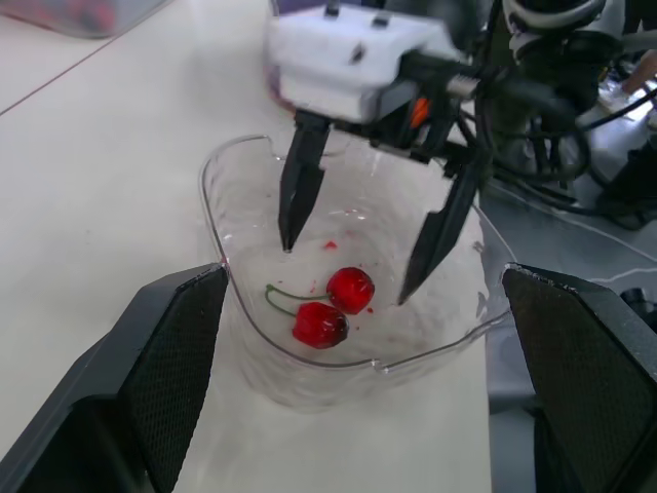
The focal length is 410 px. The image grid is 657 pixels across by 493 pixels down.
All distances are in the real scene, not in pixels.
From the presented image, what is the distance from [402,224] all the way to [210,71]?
0.836 ft

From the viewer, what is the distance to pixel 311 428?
21.4cm

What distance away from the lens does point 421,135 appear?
7.17 inches

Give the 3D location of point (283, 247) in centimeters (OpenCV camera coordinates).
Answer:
(-2.9, 0.0, 25.6)

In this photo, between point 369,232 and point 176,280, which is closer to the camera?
point 176,280

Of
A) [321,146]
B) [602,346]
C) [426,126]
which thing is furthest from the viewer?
[321,146]

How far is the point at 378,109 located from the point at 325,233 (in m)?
0.161

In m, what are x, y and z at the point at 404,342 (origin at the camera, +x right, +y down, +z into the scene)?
(0.049, 0.061, 0.260)

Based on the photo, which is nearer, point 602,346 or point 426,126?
point 602,346

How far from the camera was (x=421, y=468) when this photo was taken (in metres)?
0.214

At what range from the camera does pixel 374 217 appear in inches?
12.85

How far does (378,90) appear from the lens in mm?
141

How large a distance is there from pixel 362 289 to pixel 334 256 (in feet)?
0.159

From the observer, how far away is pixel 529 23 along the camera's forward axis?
0.260 metres

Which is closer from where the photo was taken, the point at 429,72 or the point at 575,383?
the point at 575,383

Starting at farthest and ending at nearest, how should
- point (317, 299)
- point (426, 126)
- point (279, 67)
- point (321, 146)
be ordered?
point (317, 299) > point (321, 146) > point (426, 126) > point (279, 67)

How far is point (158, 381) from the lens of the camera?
64mm

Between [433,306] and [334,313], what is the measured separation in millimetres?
87

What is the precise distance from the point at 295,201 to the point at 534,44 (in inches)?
7.60

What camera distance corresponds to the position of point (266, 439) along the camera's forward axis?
206mm

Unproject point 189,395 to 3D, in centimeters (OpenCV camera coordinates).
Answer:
(-2.6, 2.7, 7.4)

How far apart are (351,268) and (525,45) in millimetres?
192

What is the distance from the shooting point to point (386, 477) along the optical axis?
20.7 cm
